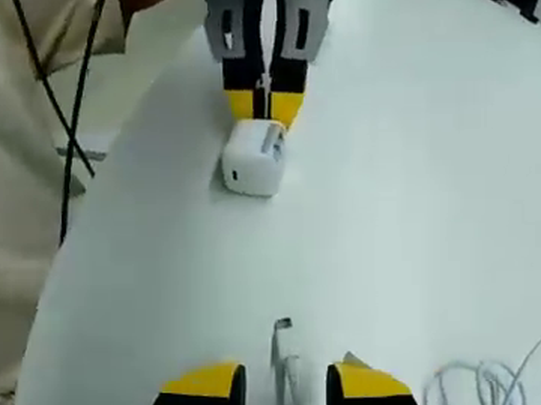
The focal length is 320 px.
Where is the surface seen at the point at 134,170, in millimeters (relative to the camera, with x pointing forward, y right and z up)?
(224, -103, 25)

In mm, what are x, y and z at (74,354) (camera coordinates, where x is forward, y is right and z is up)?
(138, -111, -84)

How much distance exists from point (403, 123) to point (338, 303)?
18.0cm

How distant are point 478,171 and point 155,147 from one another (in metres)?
0.268

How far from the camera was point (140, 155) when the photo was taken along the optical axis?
9.22 inches

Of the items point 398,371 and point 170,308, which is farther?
point 170,308

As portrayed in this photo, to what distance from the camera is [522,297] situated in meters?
0.155

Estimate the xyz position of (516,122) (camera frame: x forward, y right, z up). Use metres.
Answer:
(0.281, 0.285, 0.096)

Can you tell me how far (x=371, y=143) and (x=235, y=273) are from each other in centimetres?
15.1

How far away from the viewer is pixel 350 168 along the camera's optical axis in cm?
22.5

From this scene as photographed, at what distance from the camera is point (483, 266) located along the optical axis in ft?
0.565

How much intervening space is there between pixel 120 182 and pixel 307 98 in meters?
0.178

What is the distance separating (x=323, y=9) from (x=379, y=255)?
0.156 meters

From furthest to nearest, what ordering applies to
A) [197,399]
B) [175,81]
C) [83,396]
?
[175,81]
[83,396]
[197,399]

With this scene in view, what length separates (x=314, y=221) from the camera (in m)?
0.196

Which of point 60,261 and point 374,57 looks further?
point 374,57

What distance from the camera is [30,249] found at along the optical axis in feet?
0.869

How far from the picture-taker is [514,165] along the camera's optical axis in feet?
0.765

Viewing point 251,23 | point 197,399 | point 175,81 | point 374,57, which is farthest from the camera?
point 374,57

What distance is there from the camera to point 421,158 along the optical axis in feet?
0.769

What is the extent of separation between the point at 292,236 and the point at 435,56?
36.5 centimetres

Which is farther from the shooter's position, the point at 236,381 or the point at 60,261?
the point at 60,261

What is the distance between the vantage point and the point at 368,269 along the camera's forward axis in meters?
0.175
